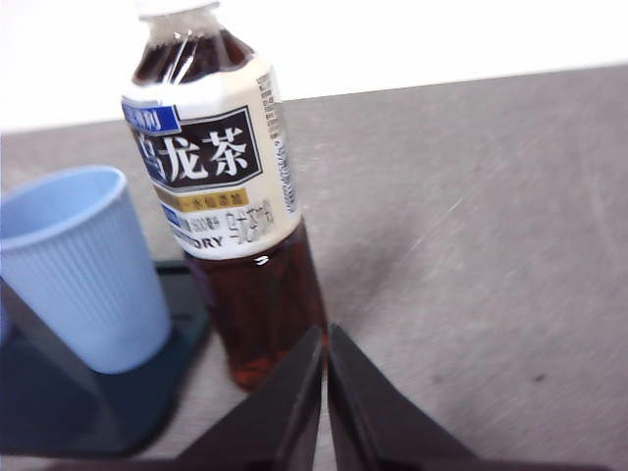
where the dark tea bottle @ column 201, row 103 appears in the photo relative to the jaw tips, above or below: above
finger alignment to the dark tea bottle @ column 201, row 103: 4.1 cm left, then 5.9 cm up
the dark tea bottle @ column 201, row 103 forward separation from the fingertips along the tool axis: 5.0 cm
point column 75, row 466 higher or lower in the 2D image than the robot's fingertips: lower
